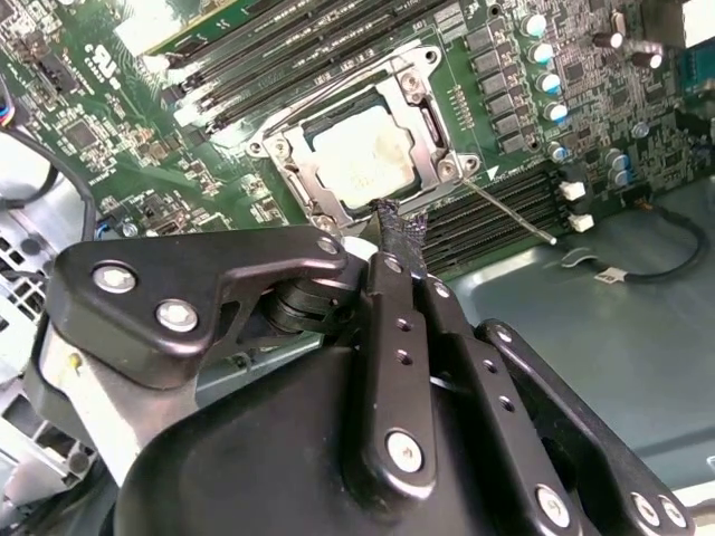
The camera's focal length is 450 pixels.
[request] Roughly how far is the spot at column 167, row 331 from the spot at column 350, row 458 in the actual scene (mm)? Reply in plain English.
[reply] Just about 34 mm.
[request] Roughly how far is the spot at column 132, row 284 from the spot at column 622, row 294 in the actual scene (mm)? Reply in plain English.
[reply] Just about 205 mm.
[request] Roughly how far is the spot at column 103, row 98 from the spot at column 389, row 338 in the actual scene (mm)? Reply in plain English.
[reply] Just about 200 mm.
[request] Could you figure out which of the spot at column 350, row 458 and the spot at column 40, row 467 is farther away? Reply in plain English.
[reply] The spot at column 40, row 467 is further.
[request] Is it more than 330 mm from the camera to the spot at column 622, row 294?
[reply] no
